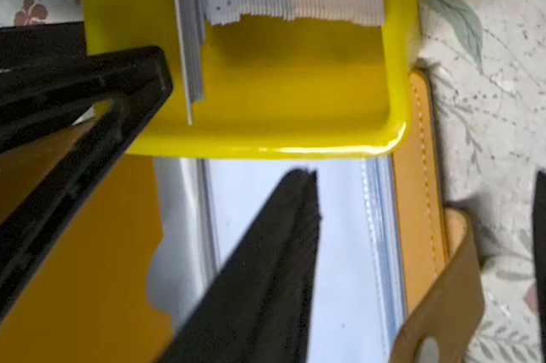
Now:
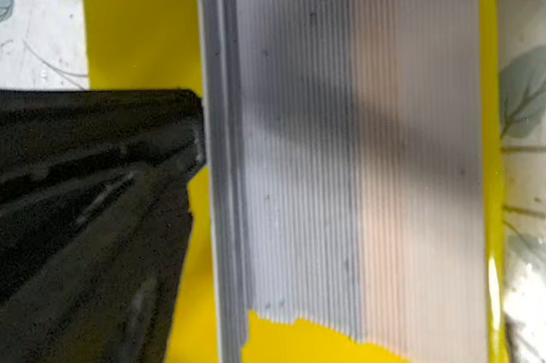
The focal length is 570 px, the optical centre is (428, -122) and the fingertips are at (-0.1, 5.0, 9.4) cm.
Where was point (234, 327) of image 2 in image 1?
[192, 26]
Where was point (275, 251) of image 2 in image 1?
out of view
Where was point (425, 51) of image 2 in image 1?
out of view
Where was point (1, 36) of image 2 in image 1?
out of view
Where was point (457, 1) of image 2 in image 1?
out of view
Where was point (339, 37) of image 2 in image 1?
out of view
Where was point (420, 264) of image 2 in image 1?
out of view
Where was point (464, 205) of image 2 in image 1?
out of view
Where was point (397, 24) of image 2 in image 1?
out of view
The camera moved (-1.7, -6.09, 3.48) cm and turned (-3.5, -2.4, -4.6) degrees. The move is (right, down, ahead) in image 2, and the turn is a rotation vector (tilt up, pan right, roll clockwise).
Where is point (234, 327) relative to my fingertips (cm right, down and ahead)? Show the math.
Match in image 1: (192, 26)
Lens distortion: small
Without the rotation = (192, 26) rotated by (3.5, 2.4, 4.6) degrees = (213, -30)
Disparity in y = -30 - 327 = -357 px
Pixels from centre = -30 - (-122) = 92 px
Depth = (focal length * move down - pixels from centre * move ahead) / disparity = (570 * (-6.09) - 92 * 3.48) / (-357) = (-3471.3 - 320.16) / (-357) = -3791.46 / (-357) = 10.6 cm
Right of the camera ≈ -3.6 cm
Down from the camera ≈ 7.9 cm
From the fingertips = (right, down, depth) - fingertips = (-3.6, 7.9, 10.6) - (-0.1, 5.0, 9.4) = (-3.5, 2.9, 1.2) cm
Between the fingers? no
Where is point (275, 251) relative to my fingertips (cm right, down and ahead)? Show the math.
Match in image 1: out of view, so can't triangulate
Depth ≈ 10.9 cm
Right of the camera ≈ -2.9 cm
Down from the camera ≈ 6.7 cm
From the fingertips = (right, down, depth) - fingertips = (-2.9, 6.7, 10.9) - (-0.1, 5.0, 9.4) = (-2.8, 1.7, 1.5) cm
Between the fingers? no
